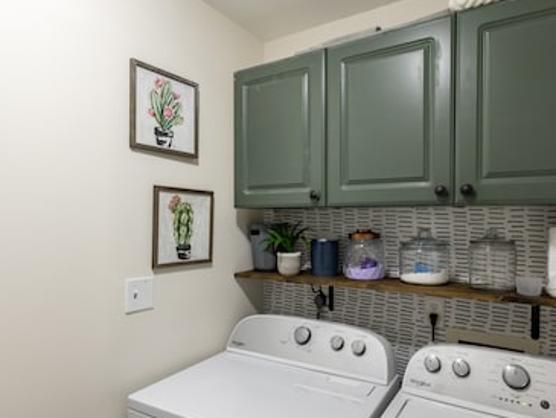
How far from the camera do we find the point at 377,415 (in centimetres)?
120

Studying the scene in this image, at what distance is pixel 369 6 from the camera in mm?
1681

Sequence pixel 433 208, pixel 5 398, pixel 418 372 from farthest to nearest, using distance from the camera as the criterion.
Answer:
pixel 433 208
pixel 418 372
pixel 5 398

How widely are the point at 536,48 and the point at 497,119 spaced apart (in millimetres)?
219

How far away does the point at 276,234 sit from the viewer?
178cm

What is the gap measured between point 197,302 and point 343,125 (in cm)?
95

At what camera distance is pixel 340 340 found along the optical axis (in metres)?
1.48

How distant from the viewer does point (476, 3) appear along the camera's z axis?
3.85ft

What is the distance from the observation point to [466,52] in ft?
3.88

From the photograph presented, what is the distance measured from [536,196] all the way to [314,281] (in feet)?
2.81

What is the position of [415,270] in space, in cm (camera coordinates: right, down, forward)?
(54, 24, 148)

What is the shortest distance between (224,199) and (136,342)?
2.32 ft

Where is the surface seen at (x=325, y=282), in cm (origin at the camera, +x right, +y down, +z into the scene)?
(20, 30, 156)

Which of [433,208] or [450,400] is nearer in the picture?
[450,400]

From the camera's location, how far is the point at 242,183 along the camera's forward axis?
1.74 metres

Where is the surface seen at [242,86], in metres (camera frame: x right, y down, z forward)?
(-0.16, -0.56, 1.75)

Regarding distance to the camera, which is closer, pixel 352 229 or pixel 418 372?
pixel 418 372

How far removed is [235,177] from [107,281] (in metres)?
0.73

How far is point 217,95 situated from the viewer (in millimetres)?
1731

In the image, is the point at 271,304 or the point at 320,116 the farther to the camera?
the point at 271,304

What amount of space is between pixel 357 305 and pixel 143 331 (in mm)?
916

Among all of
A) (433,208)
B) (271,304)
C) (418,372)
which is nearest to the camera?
(418,372)

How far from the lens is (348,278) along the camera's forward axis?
62.4 inches
